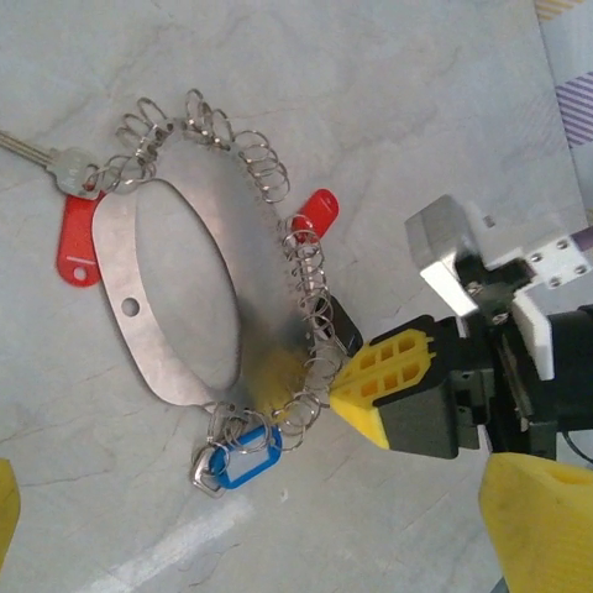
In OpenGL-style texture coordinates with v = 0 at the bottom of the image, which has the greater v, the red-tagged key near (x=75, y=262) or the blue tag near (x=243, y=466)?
The red-tagged key.
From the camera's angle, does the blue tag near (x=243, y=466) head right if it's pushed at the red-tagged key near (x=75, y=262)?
No.
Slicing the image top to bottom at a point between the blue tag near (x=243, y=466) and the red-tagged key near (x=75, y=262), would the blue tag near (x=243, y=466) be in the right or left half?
Right.
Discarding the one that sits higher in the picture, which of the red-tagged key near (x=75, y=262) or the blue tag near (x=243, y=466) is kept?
The blue tag.
